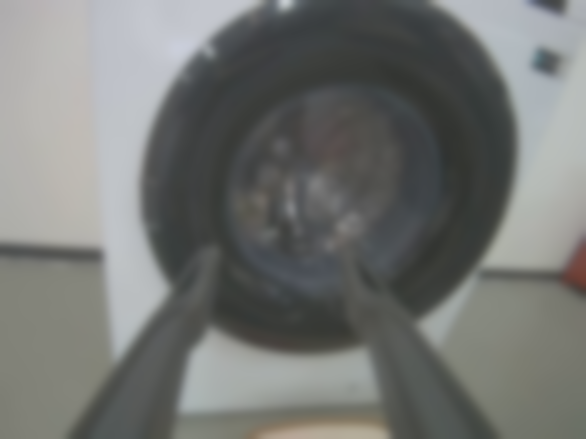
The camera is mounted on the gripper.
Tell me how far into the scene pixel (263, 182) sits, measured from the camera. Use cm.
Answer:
It's 40.4 centimeters away.
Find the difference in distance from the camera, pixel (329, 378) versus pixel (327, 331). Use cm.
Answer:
Something like 10.9 centimeters.
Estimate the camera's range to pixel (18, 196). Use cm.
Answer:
It's 89.3 centimeters away.
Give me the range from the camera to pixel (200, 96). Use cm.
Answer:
Its depth is about 30.2 centimeters.
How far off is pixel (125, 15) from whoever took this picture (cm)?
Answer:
Looks like 27.7 centimeters.
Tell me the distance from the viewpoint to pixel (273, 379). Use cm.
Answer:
Estimated at 53.8 centimeters.
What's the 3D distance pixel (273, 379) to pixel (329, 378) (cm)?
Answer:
About 10.9 centimeters.
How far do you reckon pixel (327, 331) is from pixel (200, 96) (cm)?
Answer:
About 37.3 centimeters apart.
